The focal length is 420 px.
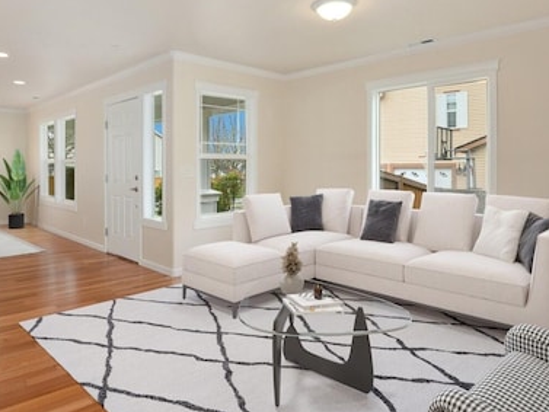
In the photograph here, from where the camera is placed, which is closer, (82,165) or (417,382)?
(417,382)

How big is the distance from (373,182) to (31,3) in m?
3.98

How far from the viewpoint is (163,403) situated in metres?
2.16

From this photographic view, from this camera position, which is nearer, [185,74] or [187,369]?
[187,369]

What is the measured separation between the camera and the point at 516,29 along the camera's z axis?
160 inches

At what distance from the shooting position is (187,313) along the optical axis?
3.45 meters

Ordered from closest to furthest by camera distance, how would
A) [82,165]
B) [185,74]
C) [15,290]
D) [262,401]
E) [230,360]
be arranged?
1. [262,401]
2. [230,360]
3. [15,290]
4. [185,74]
5. [82,165]

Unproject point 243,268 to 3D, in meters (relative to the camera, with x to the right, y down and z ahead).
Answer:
(-0.27, 0.50, 3.45)

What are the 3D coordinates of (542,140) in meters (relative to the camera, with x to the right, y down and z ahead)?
(2.32, -0.59, 4.06)

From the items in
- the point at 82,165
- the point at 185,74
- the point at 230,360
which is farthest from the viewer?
the point at 82,165

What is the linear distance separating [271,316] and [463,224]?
1890mm

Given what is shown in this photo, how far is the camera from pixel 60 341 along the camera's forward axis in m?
2.80

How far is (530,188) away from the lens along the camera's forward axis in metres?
4.16

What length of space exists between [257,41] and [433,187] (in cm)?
242

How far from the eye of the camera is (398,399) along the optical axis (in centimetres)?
234

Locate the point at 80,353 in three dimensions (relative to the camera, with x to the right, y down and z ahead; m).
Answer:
(-1.26, 0.95, 2.64)

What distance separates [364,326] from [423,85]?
10.8 feet

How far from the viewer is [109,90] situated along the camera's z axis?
5469mm

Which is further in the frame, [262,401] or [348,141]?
[348,141]

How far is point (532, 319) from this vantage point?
3.13 metres

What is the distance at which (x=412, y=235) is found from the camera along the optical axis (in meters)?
4.37

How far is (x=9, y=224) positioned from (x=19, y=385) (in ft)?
21.8

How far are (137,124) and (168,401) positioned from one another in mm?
3663
